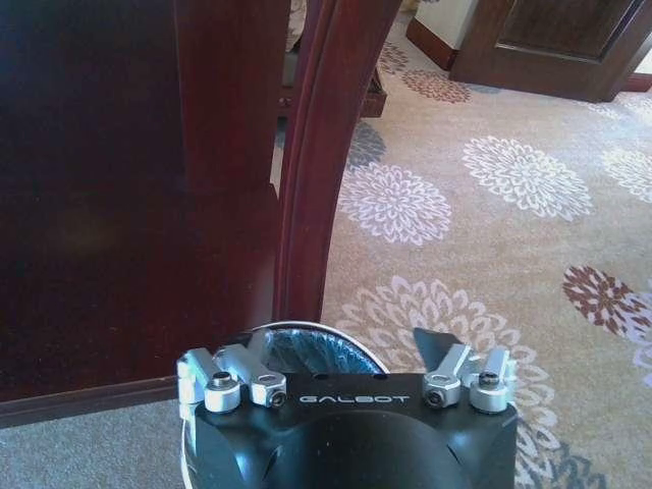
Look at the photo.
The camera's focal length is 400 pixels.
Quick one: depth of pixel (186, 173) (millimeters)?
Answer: 801 mm
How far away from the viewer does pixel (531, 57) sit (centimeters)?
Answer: 173.8 cm
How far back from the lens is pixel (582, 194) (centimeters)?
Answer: 130.0 cm
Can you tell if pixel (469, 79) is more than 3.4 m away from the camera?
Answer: nope
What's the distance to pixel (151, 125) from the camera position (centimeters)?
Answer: 71.1 cm
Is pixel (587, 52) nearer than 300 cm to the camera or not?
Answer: yep
